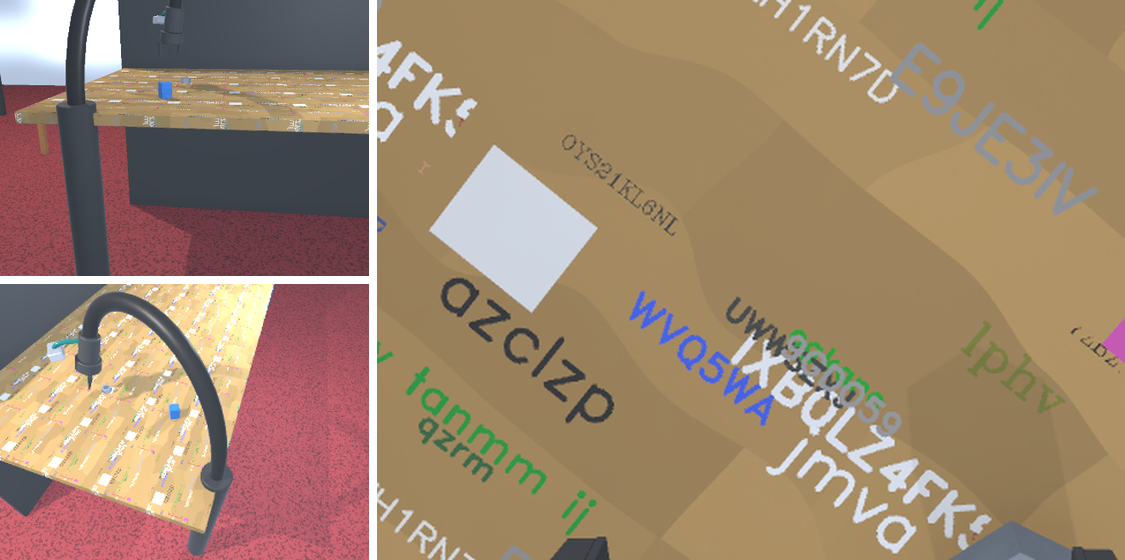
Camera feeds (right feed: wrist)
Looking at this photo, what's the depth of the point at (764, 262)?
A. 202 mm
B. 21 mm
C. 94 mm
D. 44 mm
A.
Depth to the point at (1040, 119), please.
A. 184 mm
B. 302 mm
A.
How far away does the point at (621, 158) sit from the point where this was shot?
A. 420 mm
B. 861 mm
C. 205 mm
C.
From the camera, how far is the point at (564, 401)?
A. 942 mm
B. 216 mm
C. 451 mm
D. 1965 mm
B.
